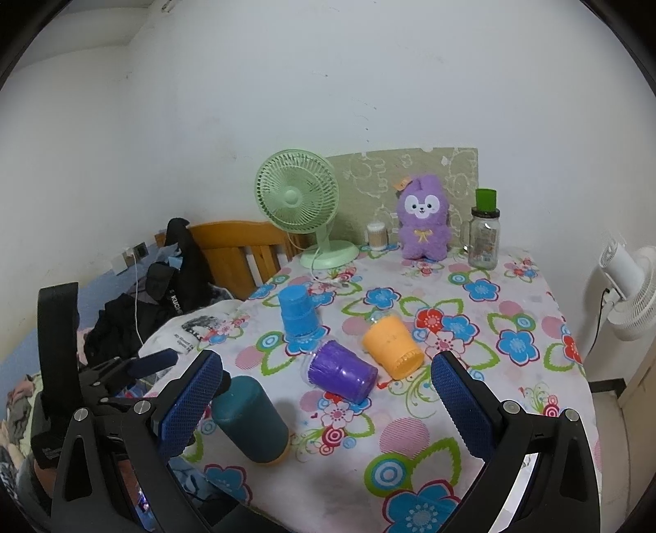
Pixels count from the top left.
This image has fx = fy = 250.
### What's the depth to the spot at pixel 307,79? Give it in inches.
Measured from the camera, the spot at pixel 307,79 is 22.7 in away.

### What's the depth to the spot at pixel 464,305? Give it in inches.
Measured from the camera, the spot at pixel 464,305 is 17.0 in away.

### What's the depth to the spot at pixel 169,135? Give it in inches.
Measured from the camera, the spot at pixel 169,135 is 34.3 in away.

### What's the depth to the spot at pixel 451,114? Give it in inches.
Measured from the camera, the spot at pixel 451,114 is 19.3 in away.

